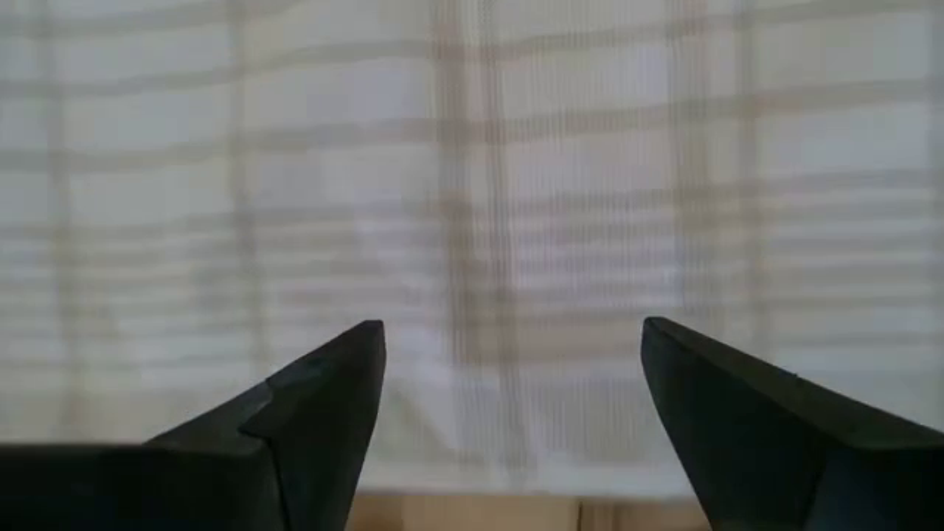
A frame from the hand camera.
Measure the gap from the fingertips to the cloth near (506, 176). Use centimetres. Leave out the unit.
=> 5.0
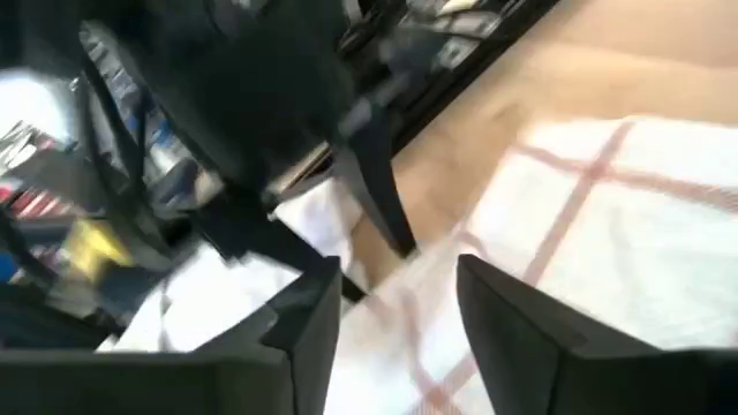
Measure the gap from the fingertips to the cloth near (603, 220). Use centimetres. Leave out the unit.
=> 10.1
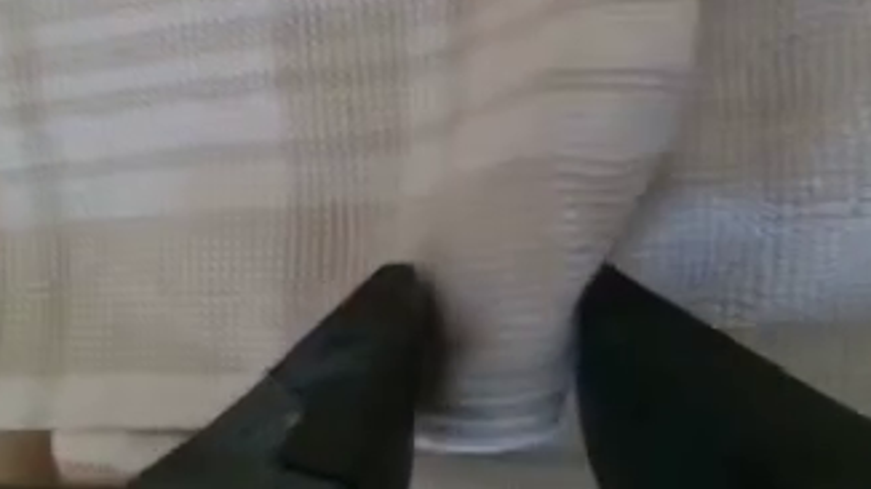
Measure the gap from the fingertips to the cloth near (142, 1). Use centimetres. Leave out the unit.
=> 6.5
